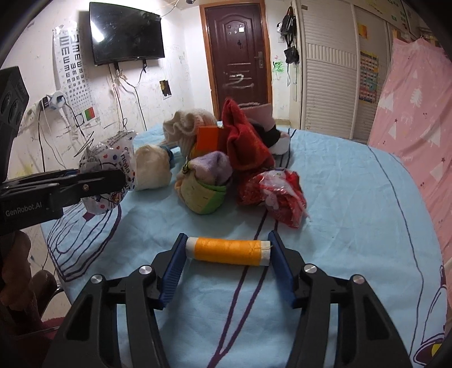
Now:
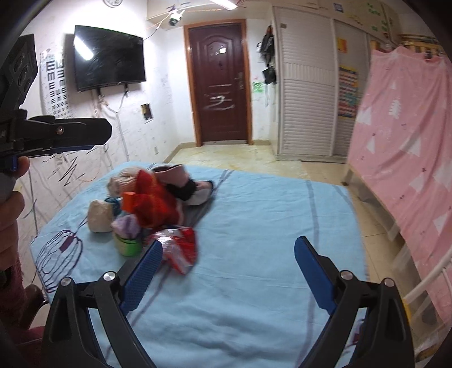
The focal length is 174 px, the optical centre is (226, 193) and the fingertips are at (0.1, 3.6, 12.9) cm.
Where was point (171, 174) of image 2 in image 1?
[261, 112]
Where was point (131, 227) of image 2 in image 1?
[221, 167]
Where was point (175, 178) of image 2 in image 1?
[264, 117]
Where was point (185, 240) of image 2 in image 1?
[293, 186]
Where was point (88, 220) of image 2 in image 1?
[135, 171]
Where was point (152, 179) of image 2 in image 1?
[242, 113]
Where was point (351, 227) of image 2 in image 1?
[414, 188]
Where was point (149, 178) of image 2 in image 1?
[239, 111]
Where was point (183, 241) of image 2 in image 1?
[292, 186]
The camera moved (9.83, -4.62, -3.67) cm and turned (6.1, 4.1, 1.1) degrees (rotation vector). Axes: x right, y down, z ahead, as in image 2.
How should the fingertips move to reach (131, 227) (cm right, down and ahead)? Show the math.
In image 1: (221, 167)
Lens distortion: too large to triangulate
Depth ≈ 18.0 cm
Right of the camera ≈ -11.3 cm
Down from the camera ≈ 4.1 cm
From the fingertips = (right, down, depth) - fingertips = (-11.3, 4.1, 18.0) - (0.1, 3.6, 12.9) = (-11.4, 0.5, 5.1) cm
Would closing now pinch that exact spot? no
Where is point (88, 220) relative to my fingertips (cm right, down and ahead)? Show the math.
In image 1: (135, 171)
Lens distortion: too large to triangulate
Depth ≈ 21.0 cm
Right of the camera ≈ -22.2 cm
Down from the camera ≈ 4.4 cm
From the fingertips = (right, down, depth) - fingertips = (-22.2, 4.4, 21.0) - (0.1, 3.6, 12.9) = (-22.3, 0.8, 8.1) cm
Would closing now pinch that exact spot? no
